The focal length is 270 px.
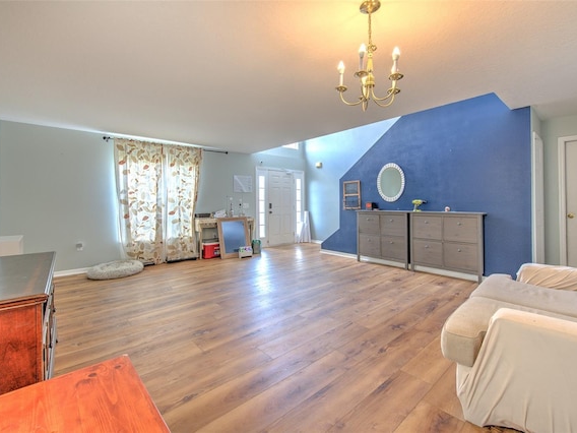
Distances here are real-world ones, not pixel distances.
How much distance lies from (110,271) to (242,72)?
3.56m

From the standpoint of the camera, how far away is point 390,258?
4.54m

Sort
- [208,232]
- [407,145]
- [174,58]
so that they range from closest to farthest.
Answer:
[174,58] < [407,145] < [208,232]

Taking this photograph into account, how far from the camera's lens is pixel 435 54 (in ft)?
6.87

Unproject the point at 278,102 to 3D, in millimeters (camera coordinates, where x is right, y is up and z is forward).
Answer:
(-108, 1333, 3097)

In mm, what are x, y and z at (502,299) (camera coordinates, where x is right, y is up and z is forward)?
(1538, -595, 1867)

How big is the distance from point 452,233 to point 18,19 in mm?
4859

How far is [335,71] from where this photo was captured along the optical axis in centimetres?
238

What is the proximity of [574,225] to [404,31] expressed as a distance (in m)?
3.70

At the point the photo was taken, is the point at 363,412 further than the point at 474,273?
No

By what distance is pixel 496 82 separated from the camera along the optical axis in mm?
2570

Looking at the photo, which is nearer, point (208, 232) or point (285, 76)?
point (285, 76)

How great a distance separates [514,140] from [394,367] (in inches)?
136

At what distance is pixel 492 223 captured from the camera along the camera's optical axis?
3.64 m

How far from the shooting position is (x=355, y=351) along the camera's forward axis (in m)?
2.02

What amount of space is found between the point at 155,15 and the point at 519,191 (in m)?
4.34

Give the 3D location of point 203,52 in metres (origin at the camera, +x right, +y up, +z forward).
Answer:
(-0.66, 1.29, 2.10)

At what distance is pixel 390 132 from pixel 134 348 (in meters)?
4.91

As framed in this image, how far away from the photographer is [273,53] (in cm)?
210

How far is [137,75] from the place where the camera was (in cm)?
247

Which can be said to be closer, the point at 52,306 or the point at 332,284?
the point at 52,306

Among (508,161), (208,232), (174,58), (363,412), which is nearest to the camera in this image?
(363,412)

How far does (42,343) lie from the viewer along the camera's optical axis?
987 millimetres
